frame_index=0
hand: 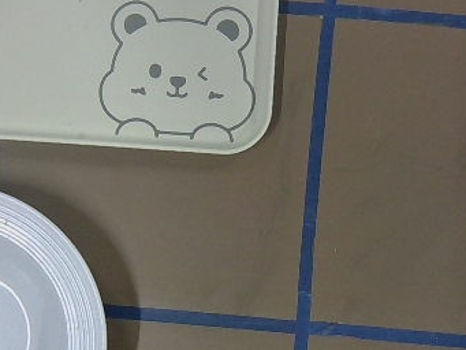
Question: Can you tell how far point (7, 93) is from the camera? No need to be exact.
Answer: About 49 centimeters.

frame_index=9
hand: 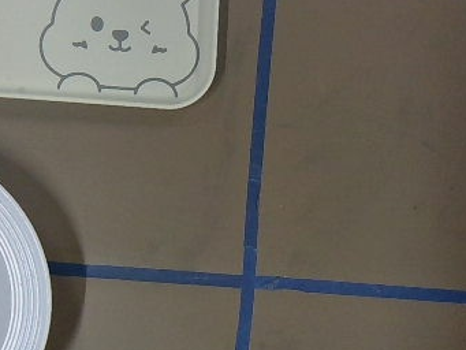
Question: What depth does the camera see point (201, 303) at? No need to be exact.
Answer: About 48 centimeters.

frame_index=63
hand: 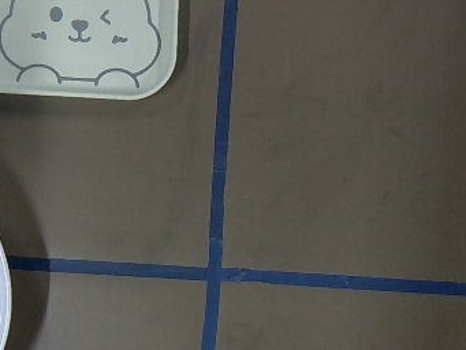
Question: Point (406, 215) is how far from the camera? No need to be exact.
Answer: About 48 centimeters.

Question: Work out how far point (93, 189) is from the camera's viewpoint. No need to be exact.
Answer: About 47 centimeters.

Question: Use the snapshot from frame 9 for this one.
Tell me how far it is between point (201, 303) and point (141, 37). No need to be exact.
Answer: About 21 centimeters.

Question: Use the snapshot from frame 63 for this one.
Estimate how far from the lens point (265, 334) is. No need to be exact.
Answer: About 47 centimeters.

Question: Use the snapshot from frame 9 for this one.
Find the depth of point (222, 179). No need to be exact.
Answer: About 48 centimeters.

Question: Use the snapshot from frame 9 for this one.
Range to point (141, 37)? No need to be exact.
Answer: About 48 centimeters.

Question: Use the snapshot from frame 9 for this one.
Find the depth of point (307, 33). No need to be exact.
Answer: About 49 centimeters.

